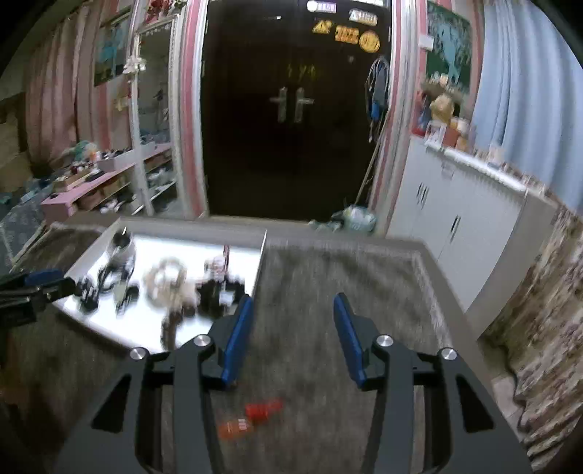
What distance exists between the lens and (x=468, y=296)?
67.7cm

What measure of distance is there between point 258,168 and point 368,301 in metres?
1.630

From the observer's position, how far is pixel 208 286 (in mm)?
272

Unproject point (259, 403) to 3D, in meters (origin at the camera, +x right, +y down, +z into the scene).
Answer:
(-0.033, 0.164, 0.179)

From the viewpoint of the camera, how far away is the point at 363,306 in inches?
11.67

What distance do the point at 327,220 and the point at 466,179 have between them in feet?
4.328

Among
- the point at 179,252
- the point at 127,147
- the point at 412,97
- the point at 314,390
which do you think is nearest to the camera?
the point at 314,390

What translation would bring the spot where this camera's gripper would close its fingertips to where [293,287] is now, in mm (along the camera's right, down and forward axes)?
(0, 32, 190)

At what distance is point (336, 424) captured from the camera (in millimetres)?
163

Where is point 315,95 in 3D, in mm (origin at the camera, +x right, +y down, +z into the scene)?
(168, -1052, 1392)

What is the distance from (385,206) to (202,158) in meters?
1.500

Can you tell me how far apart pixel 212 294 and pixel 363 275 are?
231 millimetres

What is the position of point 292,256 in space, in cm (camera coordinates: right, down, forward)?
(0.1, 2.7, 37.3)

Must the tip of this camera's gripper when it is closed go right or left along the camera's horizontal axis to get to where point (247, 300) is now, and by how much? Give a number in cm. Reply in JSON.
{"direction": "left", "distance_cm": 2.4}

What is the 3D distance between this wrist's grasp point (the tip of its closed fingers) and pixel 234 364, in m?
0.060

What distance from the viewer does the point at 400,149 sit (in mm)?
1292

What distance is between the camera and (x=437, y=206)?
96.0 centimetres

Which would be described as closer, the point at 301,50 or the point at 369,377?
the point at 369,377

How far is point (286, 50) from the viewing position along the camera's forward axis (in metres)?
1.203

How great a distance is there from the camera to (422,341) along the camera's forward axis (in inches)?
9.59

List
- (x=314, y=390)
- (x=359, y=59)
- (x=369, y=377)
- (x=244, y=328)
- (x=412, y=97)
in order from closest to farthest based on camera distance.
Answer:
(x=369, y=377)
(x=244, y=328)
(x=314, y=390)
(x=412, y=97)
(x=359, y=59)

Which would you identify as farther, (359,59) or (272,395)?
(359,59)

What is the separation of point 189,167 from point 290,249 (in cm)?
151.3

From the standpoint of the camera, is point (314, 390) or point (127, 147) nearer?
point (314, 390)

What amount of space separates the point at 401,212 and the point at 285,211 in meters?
0.972

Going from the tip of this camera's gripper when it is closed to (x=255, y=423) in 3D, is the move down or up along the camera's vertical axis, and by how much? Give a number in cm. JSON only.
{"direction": "down", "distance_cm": 14.0}

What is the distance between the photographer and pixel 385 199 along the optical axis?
1.560m
